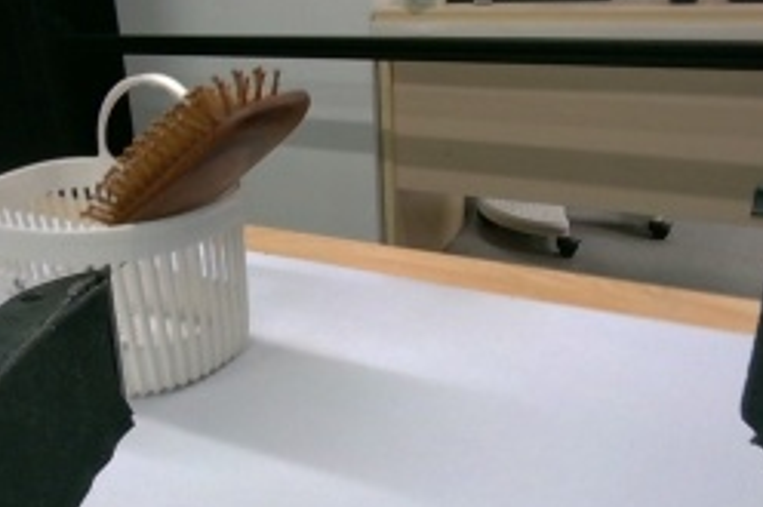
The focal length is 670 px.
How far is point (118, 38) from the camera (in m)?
1.441
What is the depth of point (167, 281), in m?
0.338
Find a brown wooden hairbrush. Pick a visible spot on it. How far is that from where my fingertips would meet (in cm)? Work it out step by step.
Where the fingertips would meet: at (426, 290), depth ≈ 11.2 cm
Brown wooden hairbrush: at (204, 142), depth ≈ 29.2 cm
Forward = object depth - fingertip depth = 29.2 - 11.2 = 18.0 cm
Right of the fingertips ≈ -8.3 cm
Down from the fingertips ≈ -5.4 cm
Distance = √(forward² + right² + down²) = √(18.0² + (-8.3)² + (-5.4)²) = 20.5 cm
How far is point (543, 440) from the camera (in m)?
0.314
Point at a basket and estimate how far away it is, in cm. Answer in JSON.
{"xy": [173, 256], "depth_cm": 33.6}
